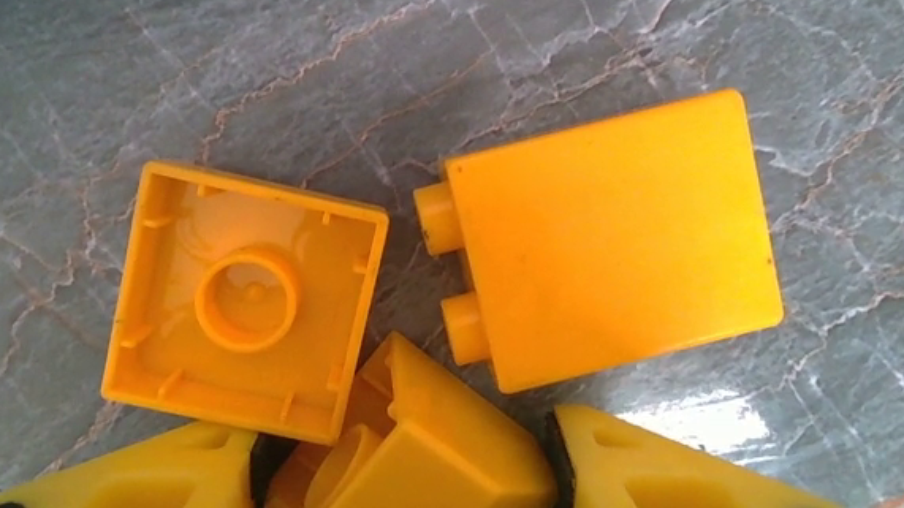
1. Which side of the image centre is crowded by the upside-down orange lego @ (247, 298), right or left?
left
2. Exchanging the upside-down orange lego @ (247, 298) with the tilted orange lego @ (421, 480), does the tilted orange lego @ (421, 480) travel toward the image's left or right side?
left
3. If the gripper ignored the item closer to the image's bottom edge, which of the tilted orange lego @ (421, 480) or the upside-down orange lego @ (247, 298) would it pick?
the upside-down orange lego
